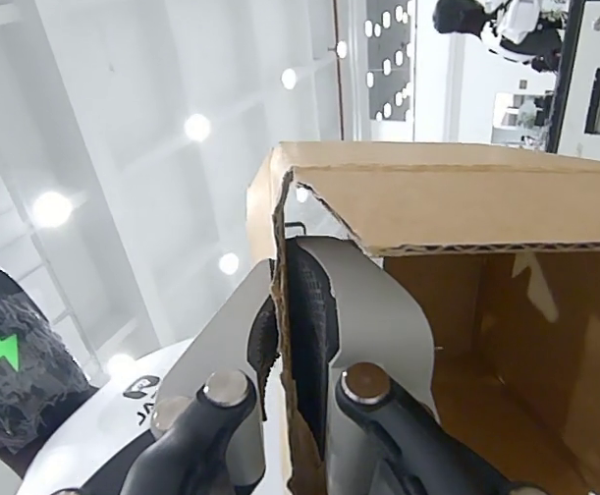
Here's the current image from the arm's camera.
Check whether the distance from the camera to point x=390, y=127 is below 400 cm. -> No
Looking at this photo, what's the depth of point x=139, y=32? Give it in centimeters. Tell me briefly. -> The camera sees point x=139, y=32 at a depth of 451.3 cm.
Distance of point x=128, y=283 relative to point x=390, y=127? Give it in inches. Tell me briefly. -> Measured point to point, point x=390, y=127 and point x=128, y=283 are 234.9 in apart.
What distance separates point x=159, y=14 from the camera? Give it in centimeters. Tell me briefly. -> Seen from the camera, point x=159, y=14 lies at a depth of 469.1 cm.
